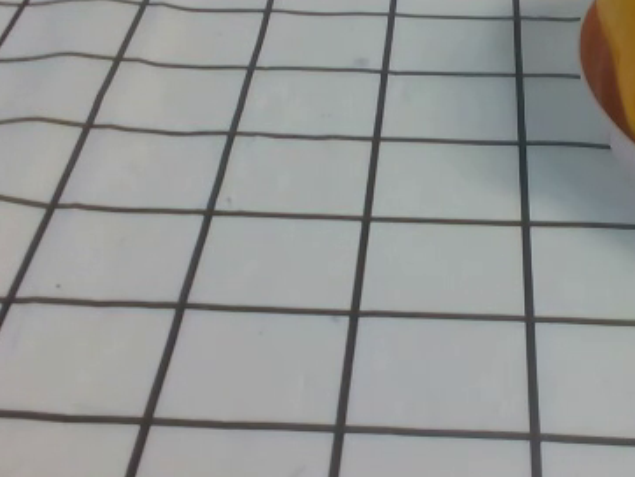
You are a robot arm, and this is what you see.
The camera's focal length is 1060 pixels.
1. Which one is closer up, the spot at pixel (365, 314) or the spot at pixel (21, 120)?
spot at pixel (365, 314)
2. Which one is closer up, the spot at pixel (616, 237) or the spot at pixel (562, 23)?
spot at pixel (616, 237)
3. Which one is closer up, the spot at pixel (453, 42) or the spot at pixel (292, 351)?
spot at pixel (292, 351)
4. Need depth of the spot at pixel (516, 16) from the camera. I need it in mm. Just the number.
385
